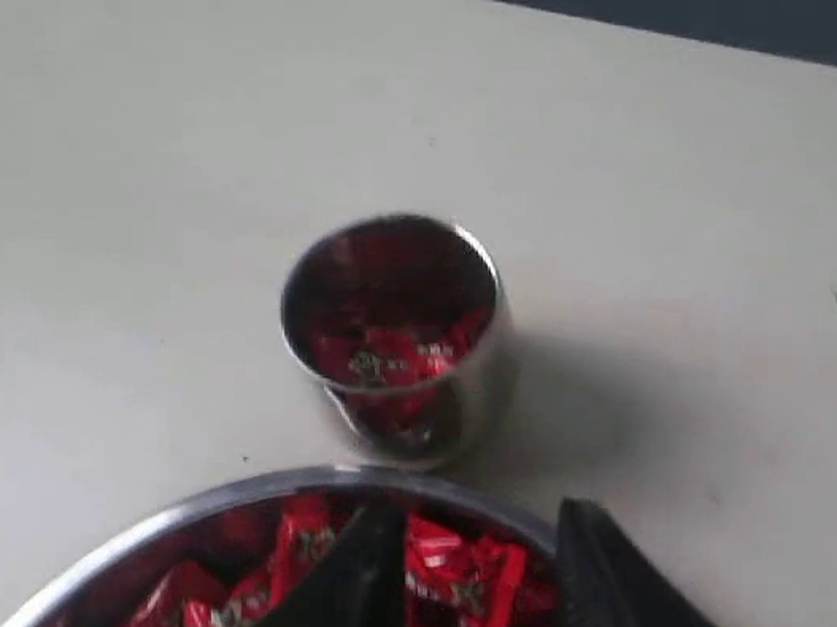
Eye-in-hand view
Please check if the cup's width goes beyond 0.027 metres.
Yes.
